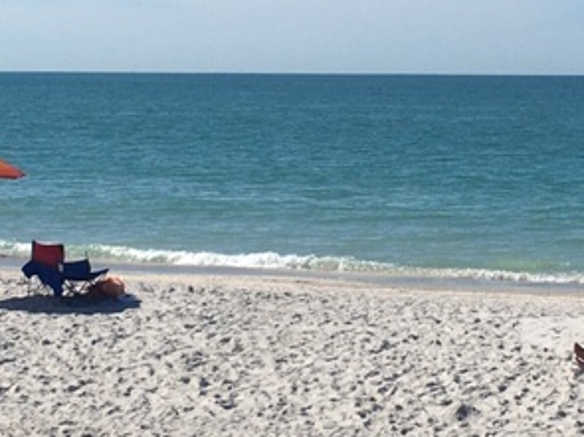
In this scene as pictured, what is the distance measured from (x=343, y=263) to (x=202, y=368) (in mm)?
10223

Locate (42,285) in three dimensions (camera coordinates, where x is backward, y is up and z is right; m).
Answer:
(-15.05, -0.81, -3.00)

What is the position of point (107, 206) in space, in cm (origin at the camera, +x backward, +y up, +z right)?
(-2889, 27, -426)

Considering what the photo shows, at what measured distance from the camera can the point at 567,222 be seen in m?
26.5

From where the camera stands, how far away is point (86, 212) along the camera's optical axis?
27891 mm

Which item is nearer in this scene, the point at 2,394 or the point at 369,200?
the point at 2,394

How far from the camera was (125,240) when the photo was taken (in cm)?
2400

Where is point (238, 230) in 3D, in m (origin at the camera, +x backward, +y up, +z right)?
(-25.36, -0.24, -1.09)

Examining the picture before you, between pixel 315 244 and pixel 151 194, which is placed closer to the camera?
pixel 315 244

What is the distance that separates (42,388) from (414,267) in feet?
36.6

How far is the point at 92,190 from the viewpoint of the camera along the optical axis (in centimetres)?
3215

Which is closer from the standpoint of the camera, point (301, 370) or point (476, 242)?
point (301, 370)

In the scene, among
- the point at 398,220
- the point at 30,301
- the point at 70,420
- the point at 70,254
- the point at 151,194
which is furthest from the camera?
the point at 151,194

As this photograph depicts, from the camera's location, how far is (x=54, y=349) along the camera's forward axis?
11695mm

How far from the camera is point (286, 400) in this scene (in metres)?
10.0

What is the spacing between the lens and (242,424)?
9409 mm

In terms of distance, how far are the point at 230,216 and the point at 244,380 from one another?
1696 cm

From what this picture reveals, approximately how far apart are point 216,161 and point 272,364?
1249 inches

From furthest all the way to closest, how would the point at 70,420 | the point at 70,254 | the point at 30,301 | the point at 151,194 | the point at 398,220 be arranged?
the point at 151,194 → the point at 398,220 → the point at 70,254 → the point at 30,301 → the point at 70,420

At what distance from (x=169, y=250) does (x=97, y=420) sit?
522 inches

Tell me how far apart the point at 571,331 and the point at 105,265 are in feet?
33.6

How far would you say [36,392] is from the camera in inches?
403

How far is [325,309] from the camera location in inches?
554
